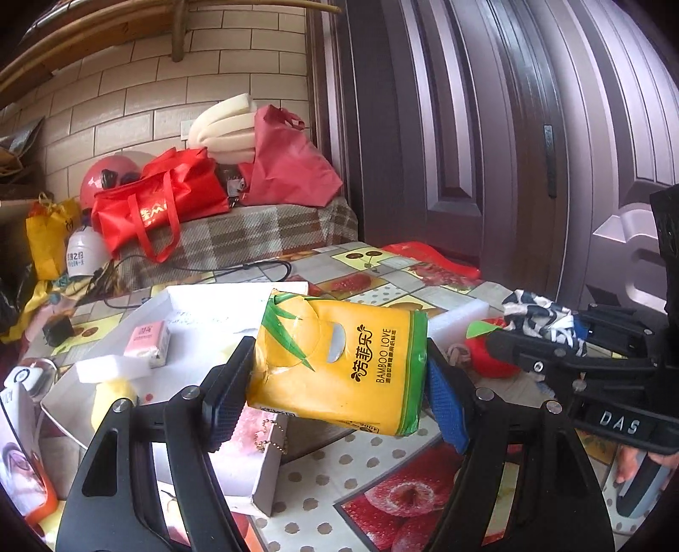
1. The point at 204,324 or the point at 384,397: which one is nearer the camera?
the point at 384,397
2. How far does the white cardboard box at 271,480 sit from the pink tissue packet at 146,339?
0.222 m
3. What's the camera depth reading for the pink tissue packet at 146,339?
0.240 m
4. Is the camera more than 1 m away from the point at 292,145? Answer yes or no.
no
